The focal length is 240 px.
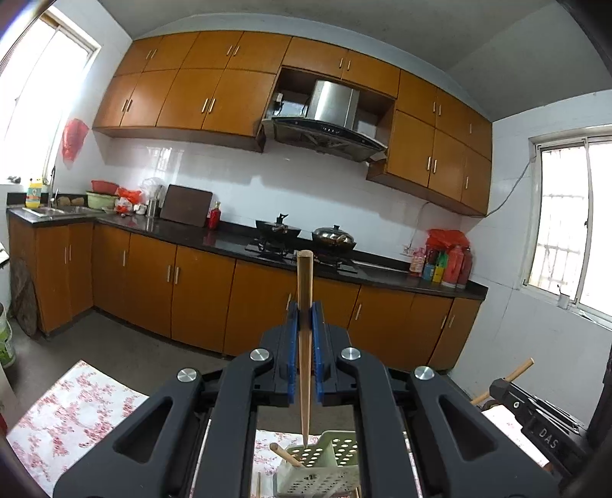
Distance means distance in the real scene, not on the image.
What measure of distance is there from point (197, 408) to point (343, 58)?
2.03 meters

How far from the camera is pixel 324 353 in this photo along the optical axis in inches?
3.18

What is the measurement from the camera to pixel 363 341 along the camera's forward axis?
1.47 metres

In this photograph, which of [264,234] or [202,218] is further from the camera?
[202,218]

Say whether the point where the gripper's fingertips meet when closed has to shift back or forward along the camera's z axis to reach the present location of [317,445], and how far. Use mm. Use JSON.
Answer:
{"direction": "forward", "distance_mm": 118}

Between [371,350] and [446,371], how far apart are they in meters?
0.97

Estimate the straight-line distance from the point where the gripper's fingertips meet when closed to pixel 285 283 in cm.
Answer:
124.8

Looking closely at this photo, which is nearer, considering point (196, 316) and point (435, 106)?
point (196, 316)

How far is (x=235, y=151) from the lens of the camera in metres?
1.77

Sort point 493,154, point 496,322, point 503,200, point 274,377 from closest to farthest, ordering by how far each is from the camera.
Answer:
point 274,377
point 496,322
point 503,200
point 493,154

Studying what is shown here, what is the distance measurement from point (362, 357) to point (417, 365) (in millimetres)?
1941

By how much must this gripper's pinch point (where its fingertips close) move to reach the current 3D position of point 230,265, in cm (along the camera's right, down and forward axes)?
(-42.9, 5.8, 118.4)

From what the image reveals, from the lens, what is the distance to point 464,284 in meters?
1.74

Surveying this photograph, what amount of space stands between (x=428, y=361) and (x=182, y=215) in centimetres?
231.1

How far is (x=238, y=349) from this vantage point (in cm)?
140.0

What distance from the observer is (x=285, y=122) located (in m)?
1.36

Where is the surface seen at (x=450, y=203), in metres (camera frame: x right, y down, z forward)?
(1.270, -0.397, 1.757)

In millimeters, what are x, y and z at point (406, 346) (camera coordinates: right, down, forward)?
(742, 714, 1517)

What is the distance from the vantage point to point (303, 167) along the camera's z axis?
6.033 ft

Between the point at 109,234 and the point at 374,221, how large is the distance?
6.783 feet

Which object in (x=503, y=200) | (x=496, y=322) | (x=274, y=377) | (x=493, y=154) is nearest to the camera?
(x=274, y=377)

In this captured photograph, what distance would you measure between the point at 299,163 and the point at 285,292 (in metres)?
1.05

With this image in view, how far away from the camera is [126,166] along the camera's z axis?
5.463ft

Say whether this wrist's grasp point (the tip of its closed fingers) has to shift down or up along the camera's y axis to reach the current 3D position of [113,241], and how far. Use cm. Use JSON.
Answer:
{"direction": "up", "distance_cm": 8.8}

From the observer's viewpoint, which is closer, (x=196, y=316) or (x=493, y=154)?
(x=196, y=316)

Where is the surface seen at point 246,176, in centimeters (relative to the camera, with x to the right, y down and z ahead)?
(-47.4, -58.2, 180.3)

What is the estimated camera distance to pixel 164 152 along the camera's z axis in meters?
1.70
